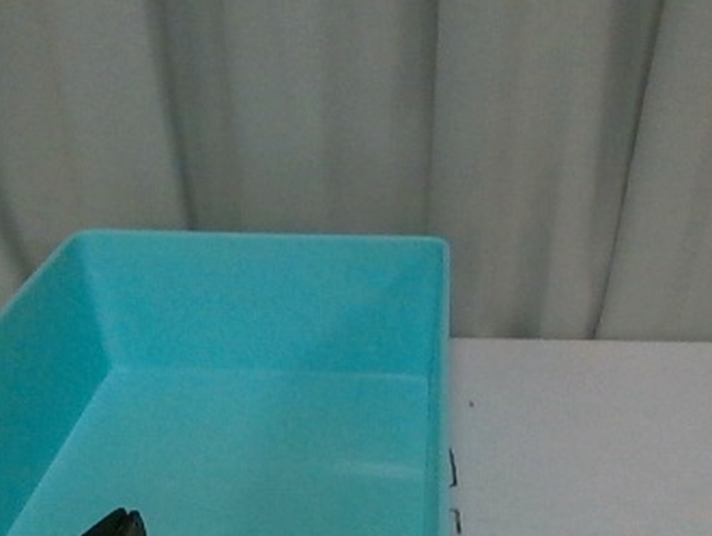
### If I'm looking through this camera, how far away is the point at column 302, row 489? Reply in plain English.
The point at column 302, row 489 sits about 0.472 metres away.

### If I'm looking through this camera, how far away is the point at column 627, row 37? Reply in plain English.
The camera is 0.478 metres from the point at column 627, row 37.

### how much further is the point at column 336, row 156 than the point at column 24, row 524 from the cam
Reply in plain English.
Around 0.072 metres, I think.

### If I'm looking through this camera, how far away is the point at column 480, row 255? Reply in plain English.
Close to 0.544 metres.

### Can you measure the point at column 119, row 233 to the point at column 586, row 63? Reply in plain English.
It's about 0.284 metres.

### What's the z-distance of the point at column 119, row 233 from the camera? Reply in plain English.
Depth: 0.512 metres.

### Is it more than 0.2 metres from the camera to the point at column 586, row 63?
yes

